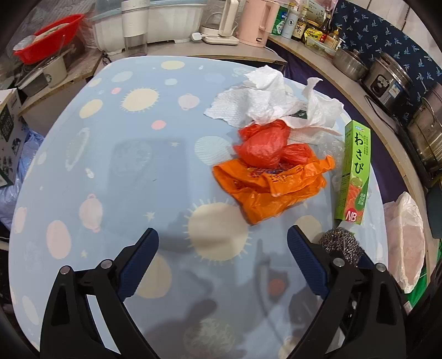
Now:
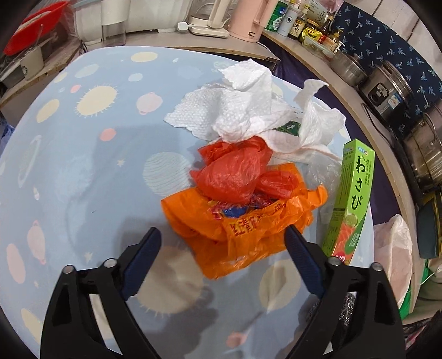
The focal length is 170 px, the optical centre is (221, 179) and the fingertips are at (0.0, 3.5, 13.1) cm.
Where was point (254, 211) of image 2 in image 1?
[282, 172]
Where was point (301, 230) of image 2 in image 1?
[318, 190]
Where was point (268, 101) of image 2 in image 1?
[283, 96]
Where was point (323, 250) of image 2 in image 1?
[338, 211]
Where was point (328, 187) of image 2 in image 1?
[335, 158]
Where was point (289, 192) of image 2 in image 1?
[305, 158]
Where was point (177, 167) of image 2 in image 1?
[220, 146]
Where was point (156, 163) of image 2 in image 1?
[203, 143]
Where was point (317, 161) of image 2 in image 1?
[325, 140]
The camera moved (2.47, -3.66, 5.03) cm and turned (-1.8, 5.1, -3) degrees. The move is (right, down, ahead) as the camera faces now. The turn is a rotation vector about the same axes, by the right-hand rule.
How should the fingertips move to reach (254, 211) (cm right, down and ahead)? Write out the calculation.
Same point in image 1: (282, 172)
Lens distortion: small
Without the rotation = (282, 172) rotated by (1.8, -5.1, 3) degrees = (266, 170)
Parallax in y = 170 - 211 = -41 px
Pixels from centre = 170 - 179 = -9 px
Depth = (focal length · move down - pixels from centre · move ahead) / parallax = (170 · (-3.66) - (-9) · 5.03) / (-41) = (-622.2 - (-45.27)) / (-41) = -576.93 / (-41) = 14.1 cm
Right of the camera = (x - centre x) · depth / focal length = (254 - 221) · 14.1 / 170 = 2.7 cm
Down from the camera = (y - centre y) · depth / focal length = (211 - 179) · 14.1 / 170 = 2.7 cm
From the fingertips = (right, down, depth) - fingertips = (2.7, 2.7, 14.1) - (0.0, 3.5, 13.1) = (2.7, -0.8, 1.0) cm
Would closing now pinch that exact spot? maybe
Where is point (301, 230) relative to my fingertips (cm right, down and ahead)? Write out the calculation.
Same point in image 1: (318, 190)
Lens distortion: too large to triangulate
Estimated depth ≈ 15.0 cm
Right of the camera ≈ 7.9 cm
Down from the camera ≈ 5.1 cm
From the fingertips = (right, down, depth) - fingertips = (7.9, 5.1, 15.0) - (0.0, 3.5, 13.1) = (7.9, 1.6, 1.9) cm
Would closing now pinch that exact spot? no
